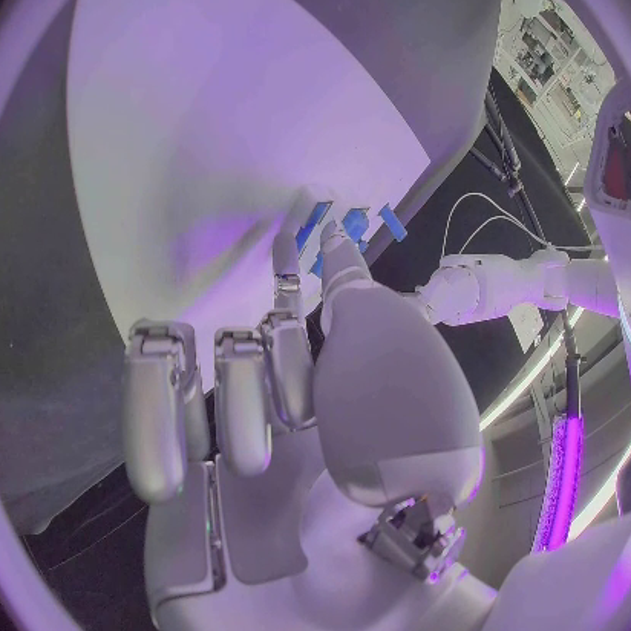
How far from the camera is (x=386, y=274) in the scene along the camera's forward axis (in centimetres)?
74.1

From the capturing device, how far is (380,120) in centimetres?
10.7

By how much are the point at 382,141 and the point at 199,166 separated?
131 millimetres

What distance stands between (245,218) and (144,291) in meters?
0.060

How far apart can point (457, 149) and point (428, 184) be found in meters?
0.098

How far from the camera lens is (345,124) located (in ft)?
0.305

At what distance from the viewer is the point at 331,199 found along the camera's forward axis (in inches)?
5.15

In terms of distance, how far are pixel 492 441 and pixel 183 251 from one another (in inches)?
128.97

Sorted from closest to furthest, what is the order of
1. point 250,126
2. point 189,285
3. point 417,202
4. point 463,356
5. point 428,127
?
point 250,126 → point 189,285 → point 428,127 → point 417,202 → point 463,356

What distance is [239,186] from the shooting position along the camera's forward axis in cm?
8.1

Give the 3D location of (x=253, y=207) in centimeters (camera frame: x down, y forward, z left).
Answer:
(-4.4, 9.8, 3.2)

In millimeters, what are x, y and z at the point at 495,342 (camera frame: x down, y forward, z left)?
(123, 828, -941)

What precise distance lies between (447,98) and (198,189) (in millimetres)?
237

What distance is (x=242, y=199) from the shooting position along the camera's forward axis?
8.9 cm

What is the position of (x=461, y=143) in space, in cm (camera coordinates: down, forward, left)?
(-30.2, 31.9, -32.1)

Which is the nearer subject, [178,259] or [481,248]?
[178,259]

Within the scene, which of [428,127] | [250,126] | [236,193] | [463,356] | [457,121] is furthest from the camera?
[463,356]

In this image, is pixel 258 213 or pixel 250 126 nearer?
pixel 250 126

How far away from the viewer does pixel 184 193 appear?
2.49 inches

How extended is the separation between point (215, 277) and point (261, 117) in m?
0.081

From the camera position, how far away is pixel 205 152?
0.189 feet

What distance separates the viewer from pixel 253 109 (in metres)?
0.057

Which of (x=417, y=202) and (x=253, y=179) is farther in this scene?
(x=417, y=202)
